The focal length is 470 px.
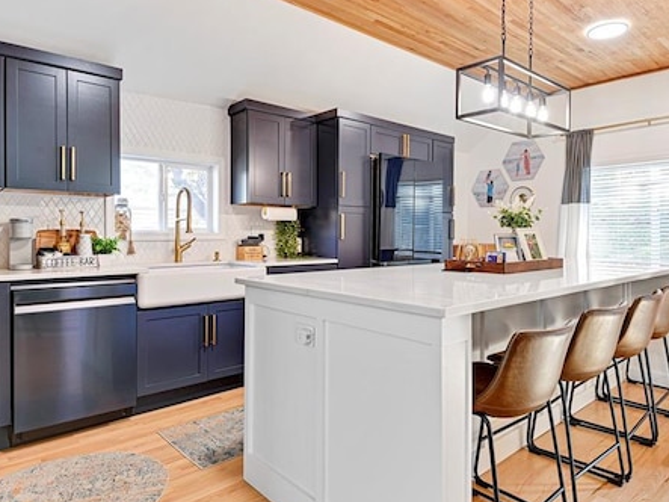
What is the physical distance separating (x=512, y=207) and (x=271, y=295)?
1600 millimetres

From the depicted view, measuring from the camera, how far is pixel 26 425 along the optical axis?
285 cm

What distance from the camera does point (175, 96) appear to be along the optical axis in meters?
4.07

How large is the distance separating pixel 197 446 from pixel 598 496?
2093 millimetres

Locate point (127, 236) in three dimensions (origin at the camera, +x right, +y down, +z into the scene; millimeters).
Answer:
(-1636, -118, 3894)

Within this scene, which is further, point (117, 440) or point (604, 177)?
point (604, 177)

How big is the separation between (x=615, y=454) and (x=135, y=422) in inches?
114

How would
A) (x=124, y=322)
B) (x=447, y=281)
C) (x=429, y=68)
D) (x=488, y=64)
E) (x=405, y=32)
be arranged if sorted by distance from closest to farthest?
1. (x=447, y=281)
2. (x=488, y=64)
3. (x=124, y=322)
4. (x=405, y=32)
5. (x=429, y=68)

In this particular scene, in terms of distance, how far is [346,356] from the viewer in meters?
1.78

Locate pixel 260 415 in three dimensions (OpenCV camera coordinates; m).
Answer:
(-0.34, 0.76, 2.25)

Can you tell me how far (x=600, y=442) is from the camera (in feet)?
8.70

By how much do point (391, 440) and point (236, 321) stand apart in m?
2.31

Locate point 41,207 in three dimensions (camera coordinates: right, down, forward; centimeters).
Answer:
(-205, -31, 349)

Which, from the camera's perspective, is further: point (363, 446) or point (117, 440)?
point (117, 440)

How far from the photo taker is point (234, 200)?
443 cm

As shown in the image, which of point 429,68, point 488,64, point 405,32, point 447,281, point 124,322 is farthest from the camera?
point 429,68

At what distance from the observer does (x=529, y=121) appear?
3028mm

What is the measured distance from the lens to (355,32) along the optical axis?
4101mm

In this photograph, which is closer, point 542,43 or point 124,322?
point 124,322

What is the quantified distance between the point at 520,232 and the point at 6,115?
10.4 ft

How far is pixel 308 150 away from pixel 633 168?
3.62m

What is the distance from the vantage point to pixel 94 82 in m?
3.28

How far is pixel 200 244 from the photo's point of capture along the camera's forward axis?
14.1 feet
